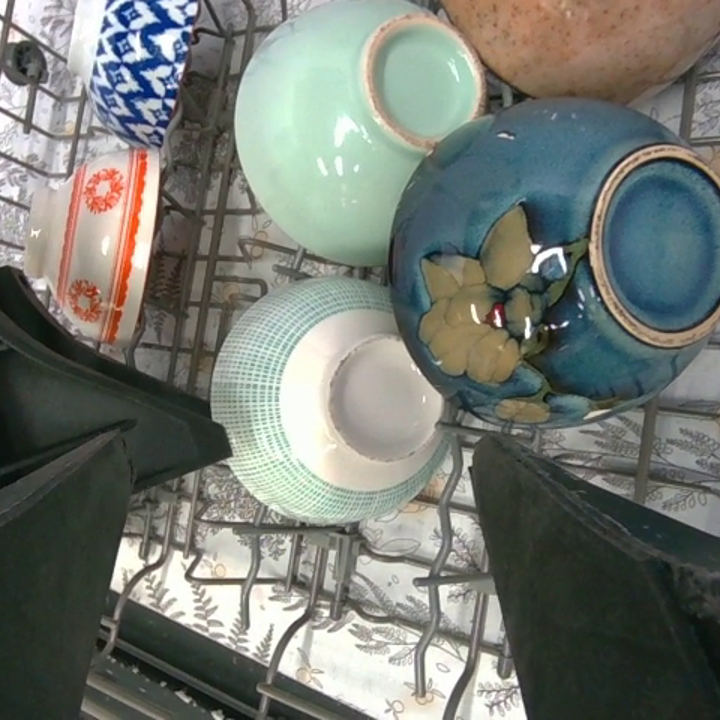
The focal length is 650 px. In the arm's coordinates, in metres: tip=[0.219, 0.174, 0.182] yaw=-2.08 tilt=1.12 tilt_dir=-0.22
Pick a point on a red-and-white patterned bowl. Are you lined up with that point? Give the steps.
Red-and-white patterned bowl: at (92, 228)
Going straight down, the gripper lands at: (498, 462)
Gap right in the picture ≈ -0.163 m
Gap up in the picture ≈ 0.114 m
Picture right, in the arm's axes = (cos(yaw), sin(yaw)) = (cos(-2.08), sin(-2.08)) = (-0.487, -0.873)
Picture up, in the arm's axes = (-sin(yaw), cos(yaw)) = (0.873, -0.487)
Move = gap right * picture right + gap up * picture up = -0.163 * (-0.487, -0.873) + 0.114 * (0.873, -0.487) = (0.179, 0.087) m
New position = tip + move = (0.219, 0.174) + (0.179, 0.087) = (0.398, 0.261) m
Length of the move = sqrt(0.179^2 + 0.087^2) = 0.199 m
Lined up (within 0.02 m)? 0.199 >= 0.02, so no
